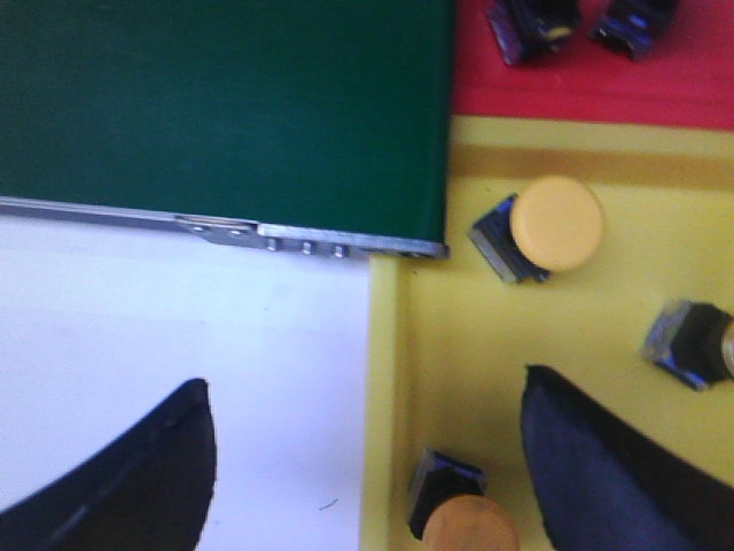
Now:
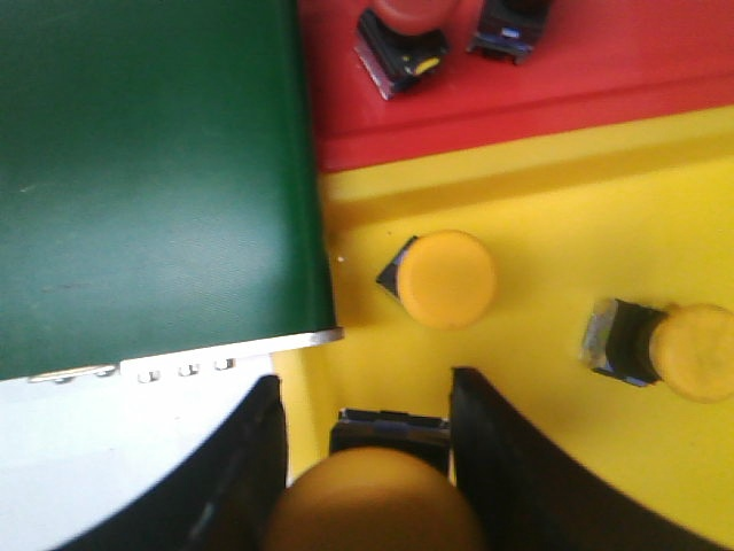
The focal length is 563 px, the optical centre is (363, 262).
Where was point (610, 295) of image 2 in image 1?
[683, 297]
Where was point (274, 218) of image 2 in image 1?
[414, 134]
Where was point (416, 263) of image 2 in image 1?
[533, 200]
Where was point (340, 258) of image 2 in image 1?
hidden
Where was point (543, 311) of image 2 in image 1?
[616, 298]
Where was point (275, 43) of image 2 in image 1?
out of view
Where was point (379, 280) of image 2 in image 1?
[476, 226]
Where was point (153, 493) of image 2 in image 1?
on the gripper
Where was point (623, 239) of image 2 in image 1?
[705, 250]
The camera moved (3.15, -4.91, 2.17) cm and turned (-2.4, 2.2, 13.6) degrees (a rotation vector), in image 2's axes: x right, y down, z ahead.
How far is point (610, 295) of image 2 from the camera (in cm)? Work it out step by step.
Match in image 1: (683, 297)
Lens distortion: small
With the camera's turn undone = (683, 297) rotated by (2.4, -2.2, -13.6) degrees = (652, 201)
Parallax in y = 201 - 295 = -94 px
Pixels from centre = 201 - 262 = -61 px
Depth = (focal length × move down - pixels from centre × move ahead) / parallax = (563 × (-4.91) - (-61) × 2.17) / (-94) = (-2764.33 - (-132.37)) / (-94) = -2631.96 / (-94) = 28.0 cm
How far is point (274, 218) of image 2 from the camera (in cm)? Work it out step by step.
Match in image 1: (414, 134)
Lens distortion: small
With the camera's turn undone = (414, 134) rotated by (2.4, -2.2, -13.6) degrees = (358, 103)
Parallax in y = 103 - 218 = -115 px
Pixels from centre = 103 - 262 = -159 px
Depth = (focal length × move down - pixels from centre × move ahead) / parallax = (563 × (-4.91) - (-159) × 2.17) / (-115) = (-2764.33 - (-345.03)) / (-115) = -2419.3 / (-115) = 21.0 cm
